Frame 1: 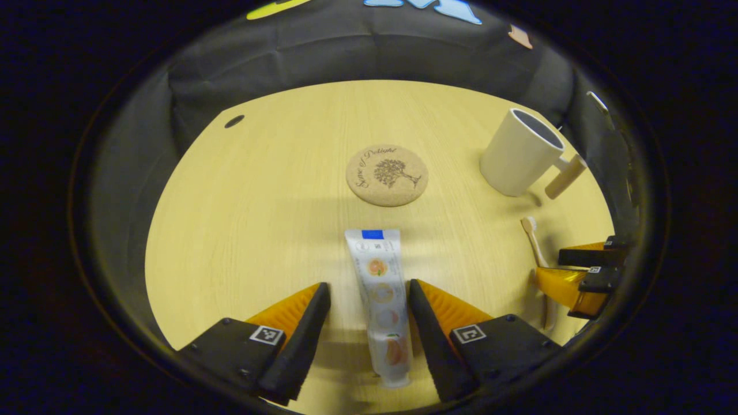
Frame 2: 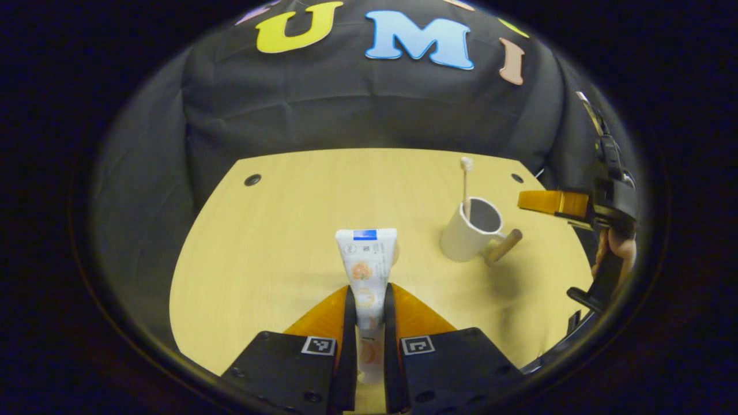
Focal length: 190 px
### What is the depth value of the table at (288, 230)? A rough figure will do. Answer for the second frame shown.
34 centimetres

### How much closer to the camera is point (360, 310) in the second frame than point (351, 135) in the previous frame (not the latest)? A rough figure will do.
14 centimetres

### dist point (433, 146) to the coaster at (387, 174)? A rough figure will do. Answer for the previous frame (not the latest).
10 centimetres

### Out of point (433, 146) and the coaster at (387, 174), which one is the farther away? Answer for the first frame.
point (433, 146)

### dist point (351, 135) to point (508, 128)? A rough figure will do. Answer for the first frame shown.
22 centimetres

